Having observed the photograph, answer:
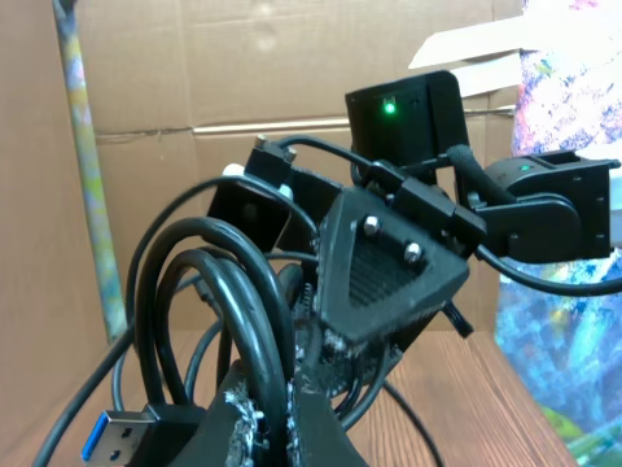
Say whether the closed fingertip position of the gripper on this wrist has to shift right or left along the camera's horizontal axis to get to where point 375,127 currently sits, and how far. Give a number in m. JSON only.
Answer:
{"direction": "right", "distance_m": 0.047}

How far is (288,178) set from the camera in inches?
8.57

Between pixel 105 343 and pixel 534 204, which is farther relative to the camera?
pixel 105 343

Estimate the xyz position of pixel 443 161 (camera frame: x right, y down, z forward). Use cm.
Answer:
(8.0, -4.4, 26.3)

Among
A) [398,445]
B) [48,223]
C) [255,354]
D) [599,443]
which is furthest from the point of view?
[599,443]

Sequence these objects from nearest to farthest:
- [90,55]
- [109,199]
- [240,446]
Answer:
[240,446], [90,55], [109,199]

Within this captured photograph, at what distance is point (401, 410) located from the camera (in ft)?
2.187

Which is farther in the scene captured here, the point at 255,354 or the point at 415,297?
the point at 415,297

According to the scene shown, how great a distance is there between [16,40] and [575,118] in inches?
37.61

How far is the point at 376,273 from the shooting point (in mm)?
168

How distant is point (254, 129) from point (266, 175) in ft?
2.031

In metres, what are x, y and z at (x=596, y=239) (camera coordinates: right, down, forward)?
(0.162, 0.003, 0.249)

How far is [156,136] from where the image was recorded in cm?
81.8

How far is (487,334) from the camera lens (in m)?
0.884

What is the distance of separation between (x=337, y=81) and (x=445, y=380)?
56.2 cm

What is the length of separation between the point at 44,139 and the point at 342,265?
2.394ft

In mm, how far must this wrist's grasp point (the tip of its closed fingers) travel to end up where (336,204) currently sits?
104

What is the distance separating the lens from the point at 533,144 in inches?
31.49

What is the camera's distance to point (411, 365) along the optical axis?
0.783 metres

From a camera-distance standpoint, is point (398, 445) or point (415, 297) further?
point (398, 445)

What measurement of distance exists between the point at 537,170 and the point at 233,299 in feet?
0.722

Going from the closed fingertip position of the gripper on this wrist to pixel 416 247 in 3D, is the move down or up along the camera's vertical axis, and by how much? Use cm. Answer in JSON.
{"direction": "up", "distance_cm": 2.8}

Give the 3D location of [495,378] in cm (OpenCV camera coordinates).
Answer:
(31.5, 24.8, 74.1)

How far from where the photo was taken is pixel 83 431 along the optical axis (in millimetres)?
625

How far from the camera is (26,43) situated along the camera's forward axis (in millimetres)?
646

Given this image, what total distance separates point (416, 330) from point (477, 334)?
75.3 centimetres

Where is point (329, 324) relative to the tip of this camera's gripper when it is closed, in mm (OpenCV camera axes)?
(14, -5, 41)
